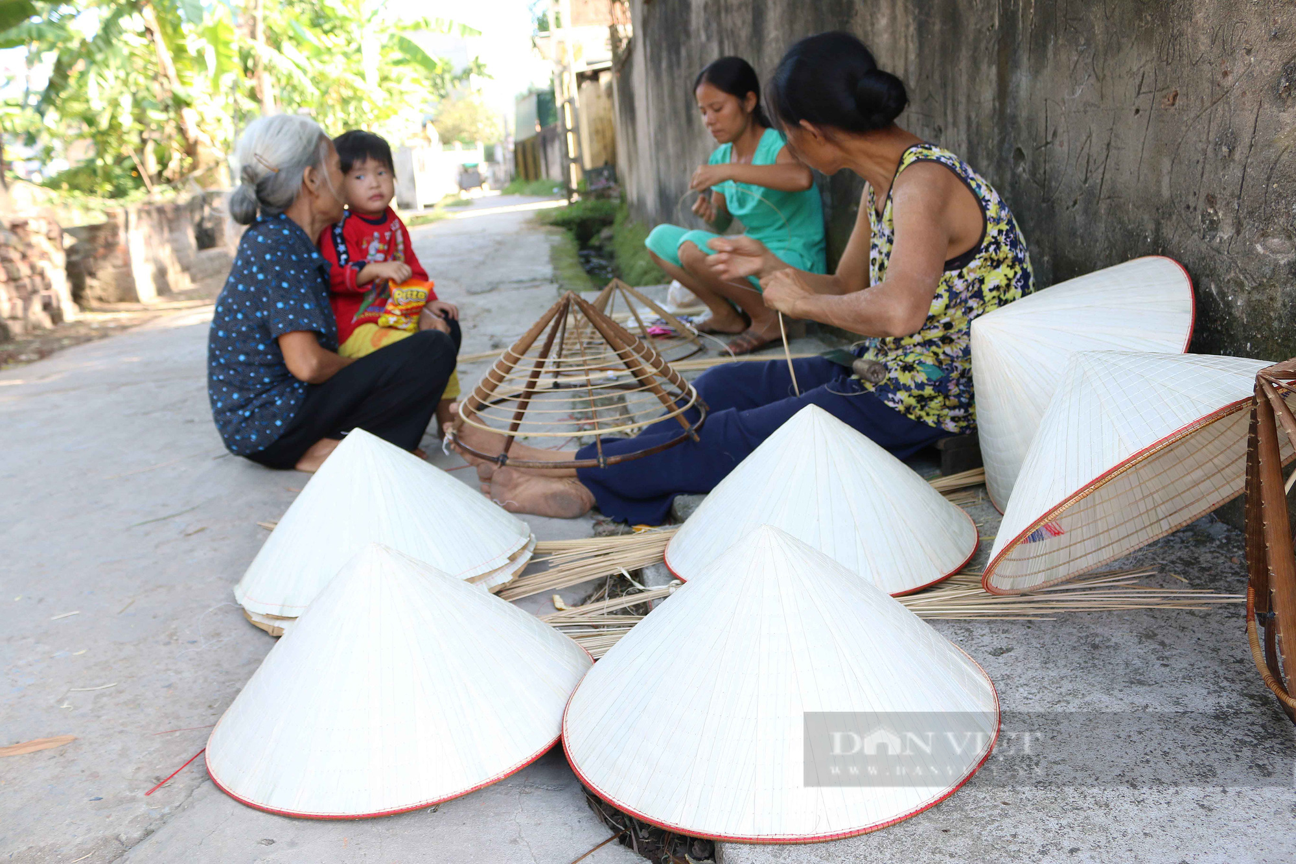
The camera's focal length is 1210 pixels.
The white conical hat at [764, 697] appears at a camera distance of one thousand one hundred forty-three millimetres.
The estimated width of the white conical hat at [764, 697] is four hundred ten millimetres.
